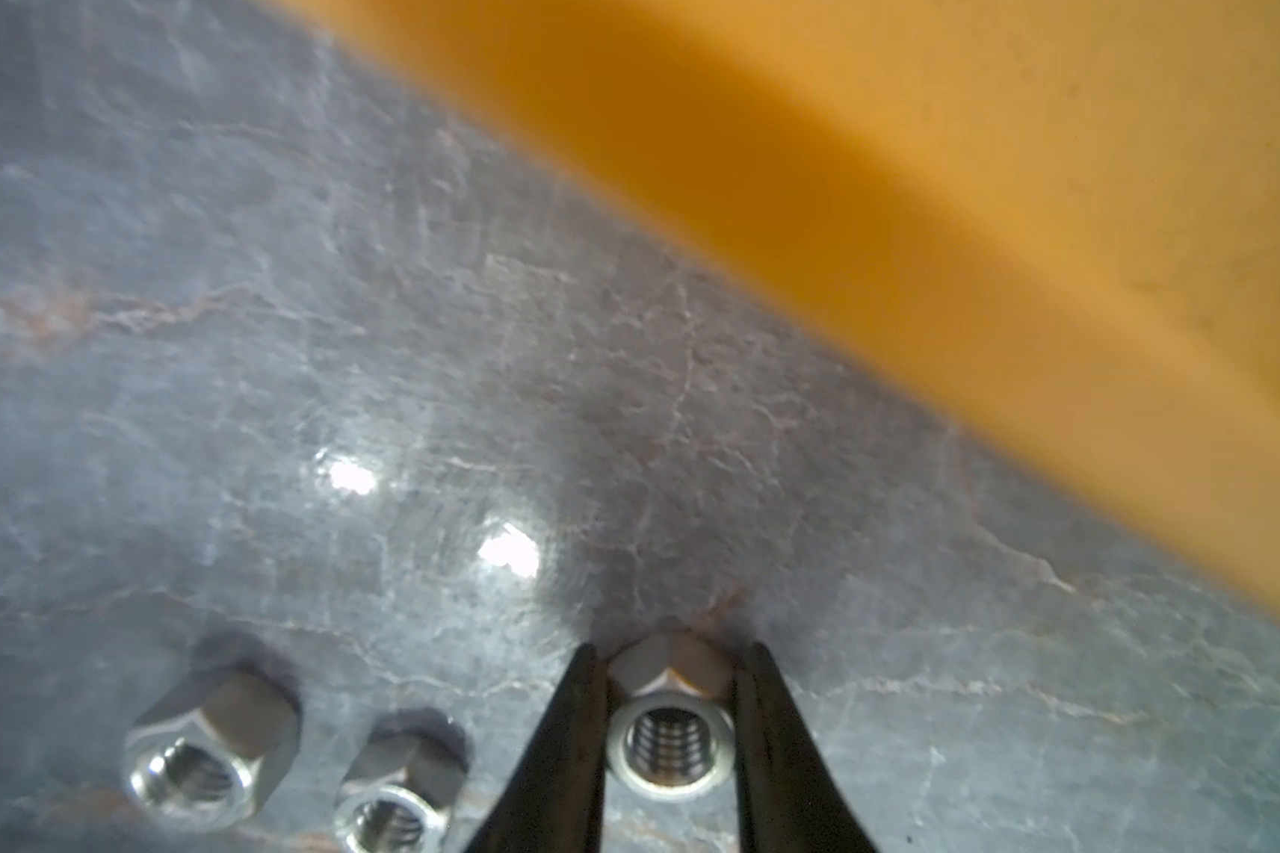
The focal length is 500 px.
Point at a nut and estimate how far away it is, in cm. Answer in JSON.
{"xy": [209, 748], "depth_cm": 9.4}
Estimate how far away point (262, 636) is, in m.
0.094
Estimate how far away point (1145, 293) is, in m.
0.076
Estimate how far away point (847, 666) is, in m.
0.095
